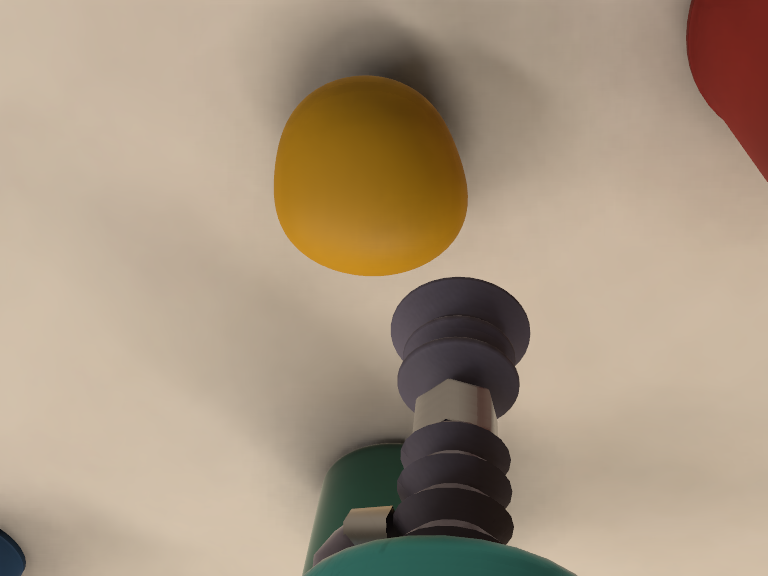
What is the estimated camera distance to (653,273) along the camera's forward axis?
0.695ft

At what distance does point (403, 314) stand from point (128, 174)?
0.129m

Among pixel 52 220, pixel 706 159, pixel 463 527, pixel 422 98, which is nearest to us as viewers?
pixel 463 527

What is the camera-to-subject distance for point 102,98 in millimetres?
198

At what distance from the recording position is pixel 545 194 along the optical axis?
200 millimetres

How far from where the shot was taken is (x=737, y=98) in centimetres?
13.8

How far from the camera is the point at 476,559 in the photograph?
0.066 meters

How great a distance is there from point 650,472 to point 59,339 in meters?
0.231

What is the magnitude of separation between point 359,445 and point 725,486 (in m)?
0.143

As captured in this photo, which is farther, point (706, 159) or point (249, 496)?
point (249, 496)

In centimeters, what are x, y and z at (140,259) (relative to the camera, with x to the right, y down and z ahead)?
(-8.2, -1.0, 23.1)

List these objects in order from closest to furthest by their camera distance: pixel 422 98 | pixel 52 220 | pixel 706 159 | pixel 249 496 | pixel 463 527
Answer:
pixel 463 527, pixel 422 98, pixel 706 159, pixel 52 220, pixel 249 496

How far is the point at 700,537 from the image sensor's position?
0.286 m

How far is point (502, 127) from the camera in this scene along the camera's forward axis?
18.9 centimetres

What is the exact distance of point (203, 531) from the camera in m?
0.324

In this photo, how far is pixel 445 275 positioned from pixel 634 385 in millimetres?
80

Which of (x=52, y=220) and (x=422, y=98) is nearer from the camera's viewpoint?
(x=422, y=98)

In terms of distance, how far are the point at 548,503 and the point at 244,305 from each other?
0.150 m

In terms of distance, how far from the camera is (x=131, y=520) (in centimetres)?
32.5

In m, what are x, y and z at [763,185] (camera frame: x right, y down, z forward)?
(0.105, -0.028, 0.191)

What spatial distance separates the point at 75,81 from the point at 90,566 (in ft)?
0.872

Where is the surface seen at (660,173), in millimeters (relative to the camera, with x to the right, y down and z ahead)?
(77, -32, 192)

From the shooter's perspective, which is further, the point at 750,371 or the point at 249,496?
the point at 249,496
